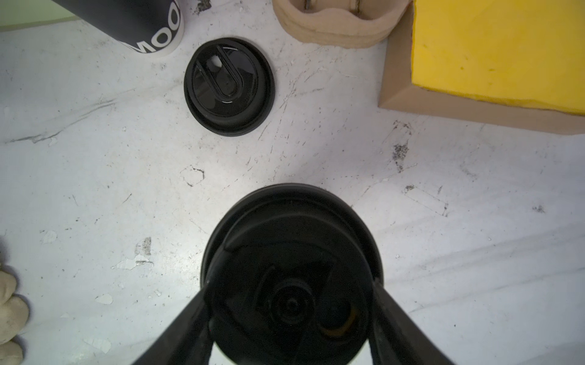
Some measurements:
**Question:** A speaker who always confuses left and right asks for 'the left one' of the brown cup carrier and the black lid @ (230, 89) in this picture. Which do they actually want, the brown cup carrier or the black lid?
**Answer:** The brown cup carrier.

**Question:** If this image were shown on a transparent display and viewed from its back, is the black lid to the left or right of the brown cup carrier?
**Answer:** Right.

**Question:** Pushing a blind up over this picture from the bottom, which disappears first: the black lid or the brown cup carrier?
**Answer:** The black lid.

